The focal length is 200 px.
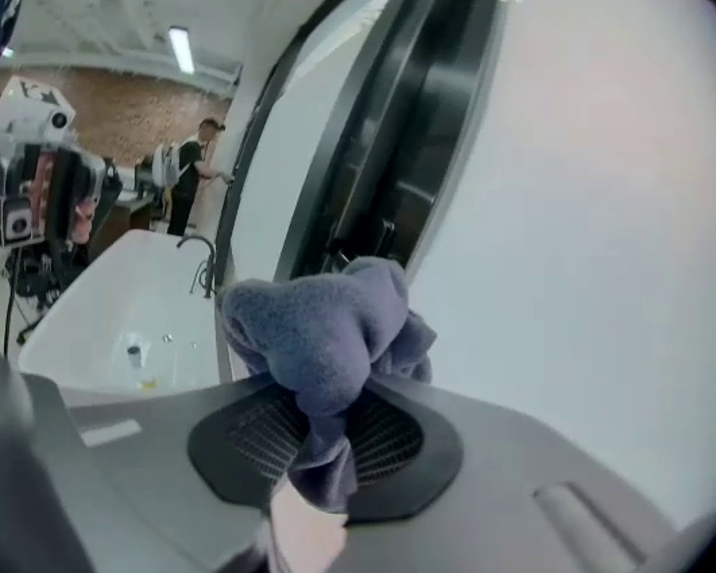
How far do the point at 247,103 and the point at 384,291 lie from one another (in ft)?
9.680

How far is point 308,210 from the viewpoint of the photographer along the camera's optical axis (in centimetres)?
24.8

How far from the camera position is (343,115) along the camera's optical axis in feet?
0.687

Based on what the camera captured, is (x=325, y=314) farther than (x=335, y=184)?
No

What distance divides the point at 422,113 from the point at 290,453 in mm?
308

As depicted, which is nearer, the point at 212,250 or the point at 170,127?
the point at 212,250

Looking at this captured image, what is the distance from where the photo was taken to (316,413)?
83mm

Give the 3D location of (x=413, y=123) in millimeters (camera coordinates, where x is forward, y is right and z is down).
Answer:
(184, 67, -178)

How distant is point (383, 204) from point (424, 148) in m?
0.072

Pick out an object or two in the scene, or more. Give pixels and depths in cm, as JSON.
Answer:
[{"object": "cloth", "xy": [326, 326], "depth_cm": 8.0}, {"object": "handle", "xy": [389, 232], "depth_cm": 20.6}]

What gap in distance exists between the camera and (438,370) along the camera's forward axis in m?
0.175

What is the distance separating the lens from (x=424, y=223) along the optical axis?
183 millimetres

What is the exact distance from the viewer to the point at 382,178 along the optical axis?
214mm

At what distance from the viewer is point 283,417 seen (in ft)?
0.261

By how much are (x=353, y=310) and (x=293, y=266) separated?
200mm

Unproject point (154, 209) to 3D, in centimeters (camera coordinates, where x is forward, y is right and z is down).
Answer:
(179.5, -271.5, -100.7)

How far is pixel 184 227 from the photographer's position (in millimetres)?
1559
